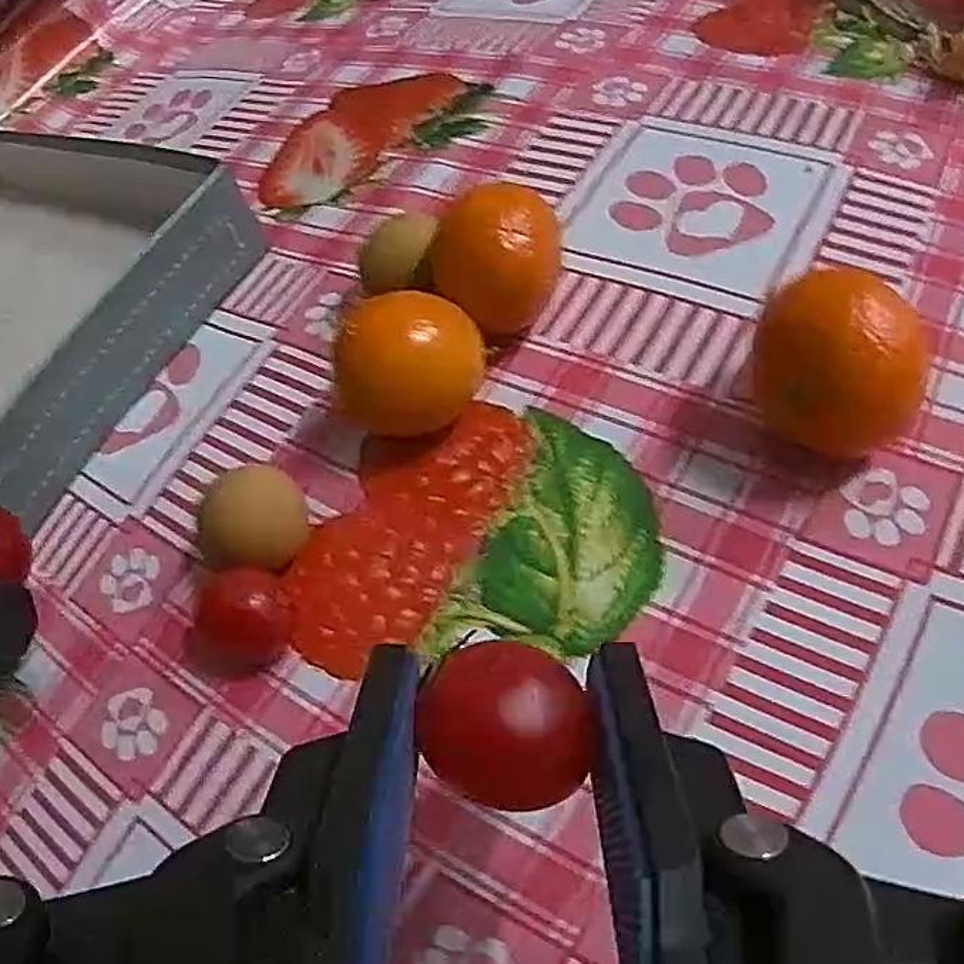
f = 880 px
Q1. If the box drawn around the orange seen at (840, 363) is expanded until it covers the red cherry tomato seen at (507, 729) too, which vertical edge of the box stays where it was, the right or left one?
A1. right

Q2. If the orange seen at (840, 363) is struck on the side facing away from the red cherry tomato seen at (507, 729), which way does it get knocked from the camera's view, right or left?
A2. left

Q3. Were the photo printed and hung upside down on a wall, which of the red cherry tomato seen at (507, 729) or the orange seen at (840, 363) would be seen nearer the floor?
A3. the orange

